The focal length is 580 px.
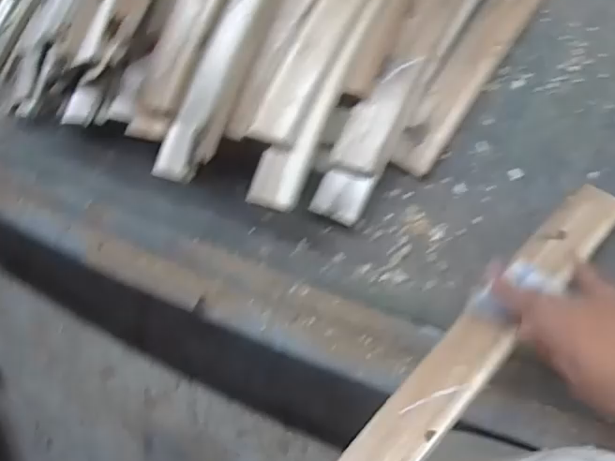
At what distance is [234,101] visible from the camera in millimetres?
572

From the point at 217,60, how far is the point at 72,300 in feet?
4.687

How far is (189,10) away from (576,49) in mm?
411

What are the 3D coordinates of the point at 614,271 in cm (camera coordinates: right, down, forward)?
(28.9, 3.5, 49.1)

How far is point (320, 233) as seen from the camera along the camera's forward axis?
2.033 feet

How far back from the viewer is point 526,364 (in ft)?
1.694

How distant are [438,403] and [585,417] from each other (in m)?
0.184

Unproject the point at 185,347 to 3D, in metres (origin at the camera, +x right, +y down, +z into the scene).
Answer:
(-0.352, 0.300, 1.564)

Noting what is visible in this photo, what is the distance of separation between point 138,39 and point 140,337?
47.16 inches

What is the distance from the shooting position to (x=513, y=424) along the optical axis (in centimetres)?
50.9

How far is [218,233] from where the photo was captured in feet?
2.205

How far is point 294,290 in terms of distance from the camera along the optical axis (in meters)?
0.619

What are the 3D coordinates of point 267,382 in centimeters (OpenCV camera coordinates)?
(-10.8, 36.2, 139.0)

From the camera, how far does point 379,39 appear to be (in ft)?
1.874

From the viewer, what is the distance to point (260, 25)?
57.6cm

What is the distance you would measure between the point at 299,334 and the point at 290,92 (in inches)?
9.71

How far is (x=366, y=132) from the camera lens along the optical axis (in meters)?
0.570
